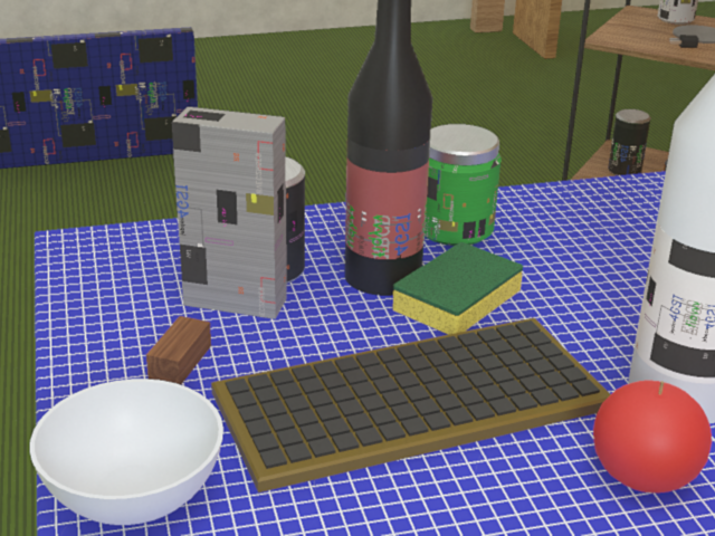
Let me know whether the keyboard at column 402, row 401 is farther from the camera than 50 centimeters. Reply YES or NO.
YES
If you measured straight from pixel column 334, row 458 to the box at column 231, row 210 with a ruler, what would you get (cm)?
25.7 centimeters
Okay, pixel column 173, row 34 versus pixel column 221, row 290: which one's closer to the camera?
pixel column 221, row 290
